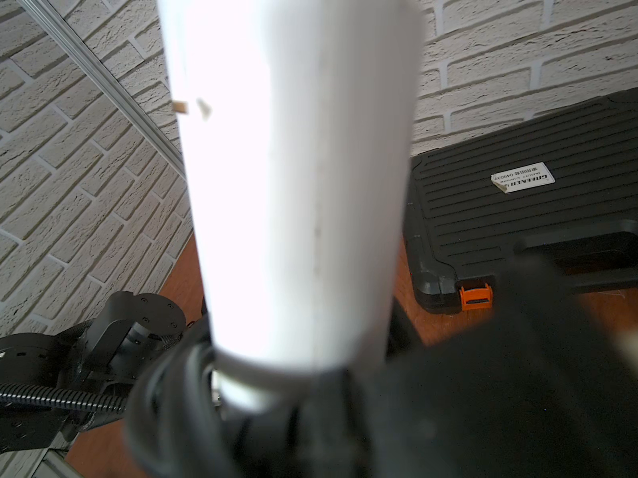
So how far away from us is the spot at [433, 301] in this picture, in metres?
0.368 metres
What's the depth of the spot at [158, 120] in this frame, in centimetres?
75.9 centimetres
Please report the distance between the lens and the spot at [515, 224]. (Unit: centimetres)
35.8 centimetres
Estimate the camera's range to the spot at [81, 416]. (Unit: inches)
9.4 inches
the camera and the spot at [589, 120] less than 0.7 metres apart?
Yes
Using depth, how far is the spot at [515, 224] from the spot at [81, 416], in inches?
20.2 inches
